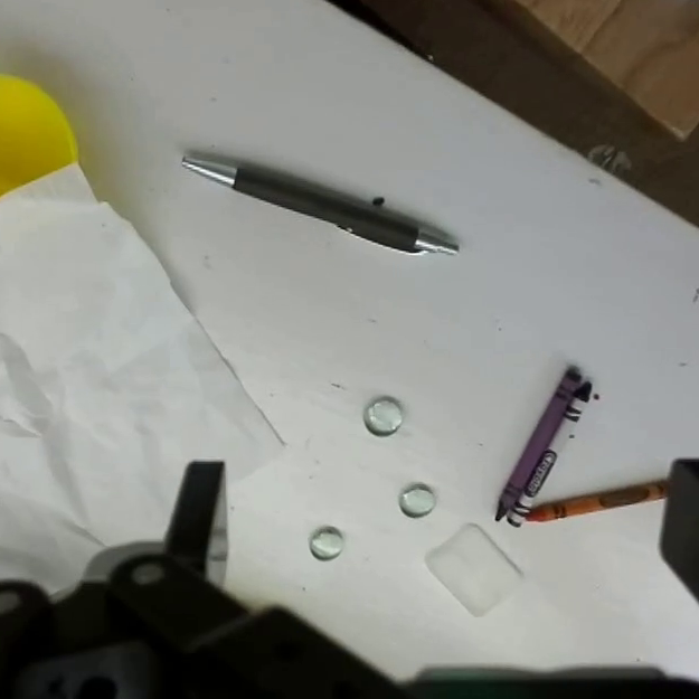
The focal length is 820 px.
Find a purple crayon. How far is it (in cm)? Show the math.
Location: (550, 422)
Endpoints: (499, 520), (578, 369)
Apparent span = √((578 − 499)² + (520 − 369)²) = 170 px
Actual span ≈ 9.2 cm
Distance from the camera = focal length × actual span ÷ apparent span = 820 × 9.2 ÷ 170 = 44.4 cm
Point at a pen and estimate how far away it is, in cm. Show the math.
Location: (262, 183)
Endpoints: (196, 156), (454, 253)
Apparent span = √((454 − 196)² + (253 − 156)²) = 276 px
Actual span ≈ 13.1 cm
Distance from the camera = focal length × actual span ÷ apparent span = 820 × 13.1 ÷ 276 = 38.9 cm
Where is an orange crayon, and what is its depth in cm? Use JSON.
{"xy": [625, 497], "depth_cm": 45.5}
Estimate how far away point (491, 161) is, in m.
0.391
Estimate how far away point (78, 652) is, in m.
0.110
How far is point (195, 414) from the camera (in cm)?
41.8
